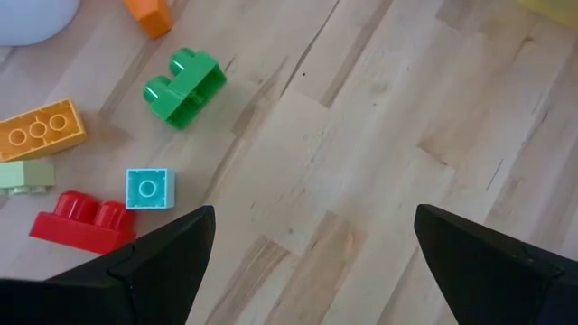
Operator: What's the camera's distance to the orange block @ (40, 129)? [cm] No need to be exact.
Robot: 24cm
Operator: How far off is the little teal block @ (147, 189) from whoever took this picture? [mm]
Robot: 234mm
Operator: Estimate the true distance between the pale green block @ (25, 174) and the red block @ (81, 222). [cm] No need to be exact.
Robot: 6cm
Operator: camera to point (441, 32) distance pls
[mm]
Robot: 282mm
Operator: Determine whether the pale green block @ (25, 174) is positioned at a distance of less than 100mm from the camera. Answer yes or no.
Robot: no
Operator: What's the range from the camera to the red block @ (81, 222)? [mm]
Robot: 220mm
